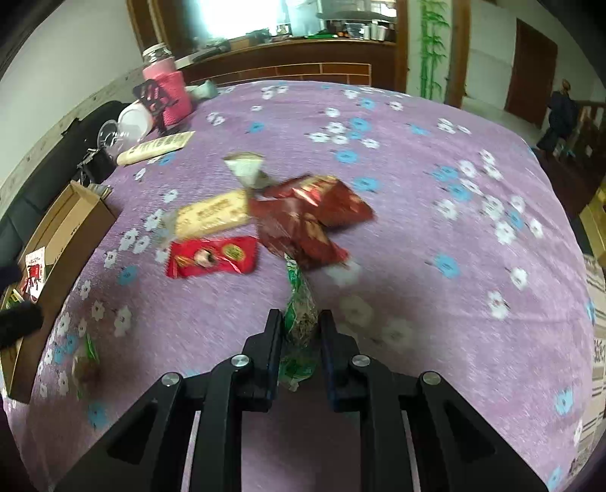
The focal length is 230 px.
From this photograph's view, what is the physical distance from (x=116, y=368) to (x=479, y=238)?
0.293 metres

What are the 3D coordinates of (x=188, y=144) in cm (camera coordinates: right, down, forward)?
(-15.9, -16.0, 28.0)

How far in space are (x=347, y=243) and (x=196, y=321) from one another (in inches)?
4.47

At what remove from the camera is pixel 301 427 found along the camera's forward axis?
95 mm

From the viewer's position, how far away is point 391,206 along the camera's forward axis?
172mm

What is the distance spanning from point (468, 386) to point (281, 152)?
25.9cm

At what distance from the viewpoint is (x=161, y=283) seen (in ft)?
0.506

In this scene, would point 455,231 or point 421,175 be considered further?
point 421,175

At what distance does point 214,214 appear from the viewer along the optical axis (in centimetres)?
17.5

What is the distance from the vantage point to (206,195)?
206 mm

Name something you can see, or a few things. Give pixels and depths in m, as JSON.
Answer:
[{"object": "purple flowered table", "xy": [436, 227], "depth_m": 0.155}, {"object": "yellow packet", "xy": [214, 214], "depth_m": 0.175}, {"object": "green snack packet", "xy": [300, 314], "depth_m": 0.113}]

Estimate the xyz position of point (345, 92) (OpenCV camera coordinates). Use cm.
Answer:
(7.2, -25.6, 29.7)

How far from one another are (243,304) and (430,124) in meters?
0.311

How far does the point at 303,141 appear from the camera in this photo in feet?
0.789

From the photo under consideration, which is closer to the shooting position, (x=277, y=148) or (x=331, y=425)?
(x=331, y=425)

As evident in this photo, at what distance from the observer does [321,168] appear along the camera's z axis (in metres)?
0.208

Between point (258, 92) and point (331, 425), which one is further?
point (258, 92)

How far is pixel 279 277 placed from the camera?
0.148 meters
